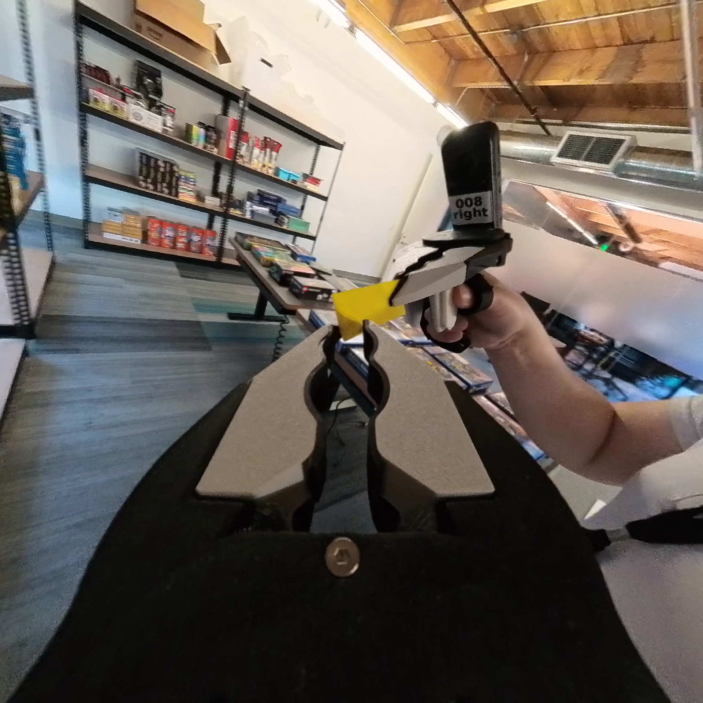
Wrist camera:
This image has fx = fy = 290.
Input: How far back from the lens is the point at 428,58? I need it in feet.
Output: 13.5 feet
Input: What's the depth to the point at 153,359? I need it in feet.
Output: 6.2 feet
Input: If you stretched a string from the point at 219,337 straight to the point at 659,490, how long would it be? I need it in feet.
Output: 8.2 feet
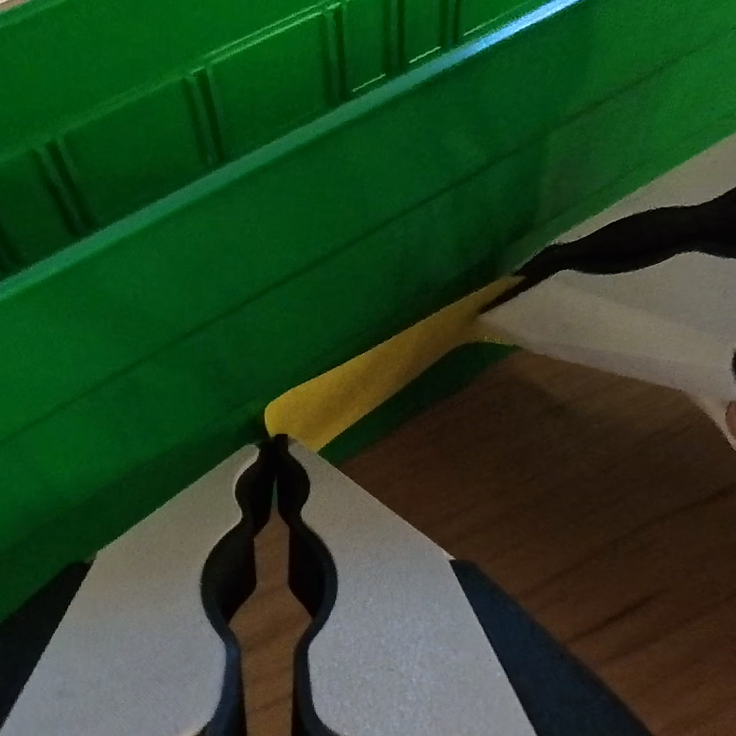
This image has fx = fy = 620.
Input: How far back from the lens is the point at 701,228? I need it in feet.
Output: 0.5 feet
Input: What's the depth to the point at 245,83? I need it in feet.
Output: 0.7 feet
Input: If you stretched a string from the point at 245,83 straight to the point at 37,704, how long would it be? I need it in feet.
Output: 0.6 feet
